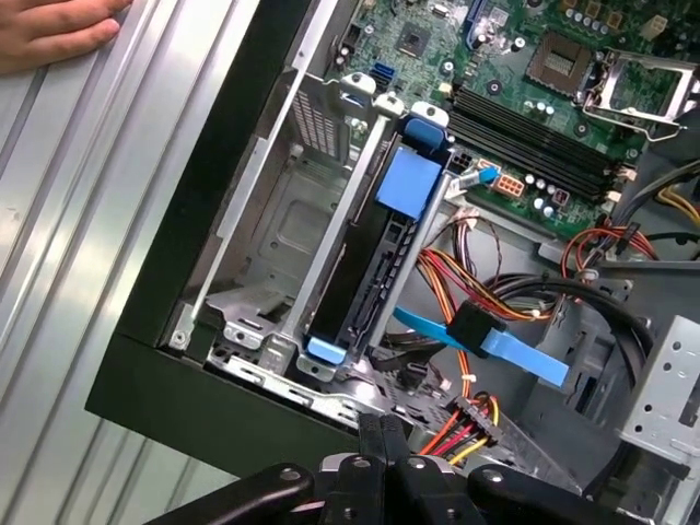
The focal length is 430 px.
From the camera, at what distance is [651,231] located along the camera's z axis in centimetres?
34.7

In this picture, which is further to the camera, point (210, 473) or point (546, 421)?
point (210, 473)

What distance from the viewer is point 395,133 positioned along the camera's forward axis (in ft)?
0.641

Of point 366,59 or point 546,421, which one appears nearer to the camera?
point 546,421

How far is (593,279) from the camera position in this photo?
303mm

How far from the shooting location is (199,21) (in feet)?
1.127

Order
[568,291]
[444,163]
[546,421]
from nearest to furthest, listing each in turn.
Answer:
1. [444,163]
2. [568,291]
3. [546,421]

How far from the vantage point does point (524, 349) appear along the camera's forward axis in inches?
5.77

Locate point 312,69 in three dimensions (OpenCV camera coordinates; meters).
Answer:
(-0.017, -0.088, 0.190)

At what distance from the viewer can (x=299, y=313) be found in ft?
0.644

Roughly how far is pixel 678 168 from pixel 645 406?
9.69 inches

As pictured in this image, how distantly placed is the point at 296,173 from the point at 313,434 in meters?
0.223

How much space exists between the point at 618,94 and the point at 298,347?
320 mm

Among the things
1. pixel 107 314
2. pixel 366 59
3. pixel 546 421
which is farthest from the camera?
pixel 107 314

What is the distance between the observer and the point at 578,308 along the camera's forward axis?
0.293 metres

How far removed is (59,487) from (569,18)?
55.4 centimetres

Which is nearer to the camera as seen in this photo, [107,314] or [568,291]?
[568,291]

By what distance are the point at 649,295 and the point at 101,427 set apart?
414 mm

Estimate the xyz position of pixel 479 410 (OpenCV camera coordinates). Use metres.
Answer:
(0.055, 0.060, 0.182)

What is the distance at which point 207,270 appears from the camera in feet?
0.603

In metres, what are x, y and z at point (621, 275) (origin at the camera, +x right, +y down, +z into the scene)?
(0.186, 0.005, 0.294)

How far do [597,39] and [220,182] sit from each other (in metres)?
0.324

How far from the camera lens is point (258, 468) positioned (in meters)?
0.178
